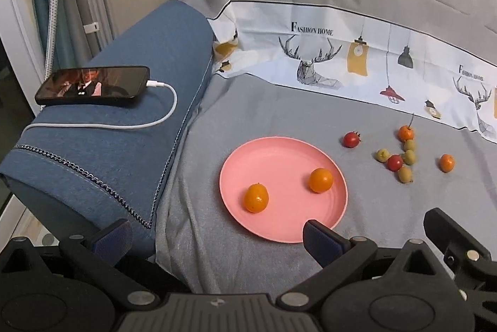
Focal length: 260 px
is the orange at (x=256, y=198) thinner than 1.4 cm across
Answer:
Nope.
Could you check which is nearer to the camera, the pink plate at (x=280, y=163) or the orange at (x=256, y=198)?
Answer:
The orange.
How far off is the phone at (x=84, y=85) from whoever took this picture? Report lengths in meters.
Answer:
0.308 m.
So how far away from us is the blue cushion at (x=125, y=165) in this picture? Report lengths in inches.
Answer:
11.0 in.
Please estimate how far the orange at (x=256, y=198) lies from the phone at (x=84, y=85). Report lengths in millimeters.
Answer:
282 mm.
